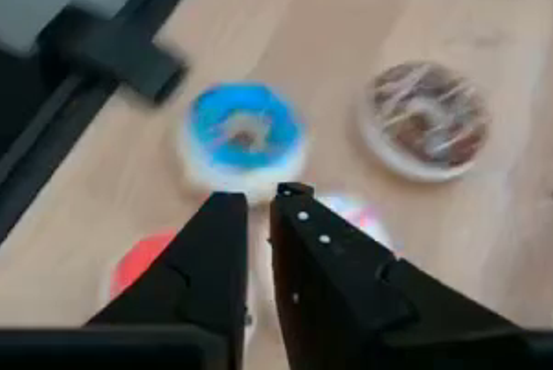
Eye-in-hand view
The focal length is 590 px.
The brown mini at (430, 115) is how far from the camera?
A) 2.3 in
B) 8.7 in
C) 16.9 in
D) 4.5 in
B)
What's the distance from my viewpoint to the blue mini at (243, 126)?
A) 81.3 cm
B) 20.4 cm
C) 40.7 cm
B)
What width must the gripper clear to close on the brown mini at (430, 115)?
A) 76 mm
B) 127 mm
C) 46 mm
C)
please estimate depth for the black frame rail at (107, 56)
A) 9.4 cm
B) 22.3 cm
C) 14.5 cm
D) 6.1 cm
B)
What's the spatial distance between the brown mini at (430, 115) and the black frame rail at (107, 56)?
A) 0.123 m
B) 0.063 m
A)
